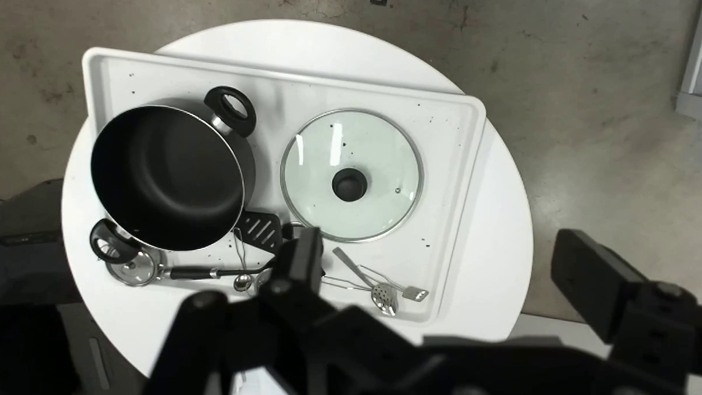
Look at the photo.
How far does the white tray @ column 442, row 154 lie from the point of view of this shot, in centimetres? 71.2 centimetres.
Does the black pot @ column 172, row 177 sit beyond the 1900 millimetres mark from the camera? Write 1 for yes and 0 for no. 0
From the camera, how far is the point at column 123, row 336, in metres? 0.934 metres.
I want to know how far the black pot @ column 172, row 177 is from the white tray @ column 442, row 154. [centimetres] 48.8 centimetres.
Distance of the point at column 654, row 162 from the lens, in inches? 55.8 inches.
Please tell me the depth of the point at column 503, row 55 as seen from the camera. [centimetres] 132.4 centimetres.
